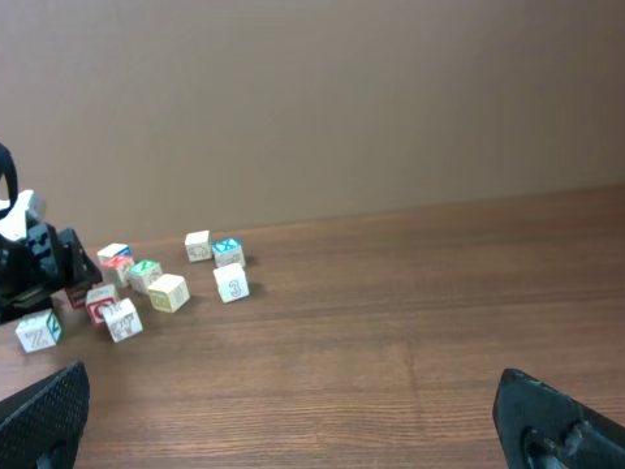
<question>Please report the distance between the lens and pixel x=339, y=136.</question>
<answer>About 23.3 in from the camera.</answer>
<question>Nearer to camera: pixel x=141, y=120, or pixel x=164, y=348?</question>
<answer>Pixel x=164, y=348 is the nearer one.</answer>
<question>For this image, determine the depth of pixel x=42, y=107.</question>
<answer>The camera is 22.2 in from pixel x=42, y=107.</answer>
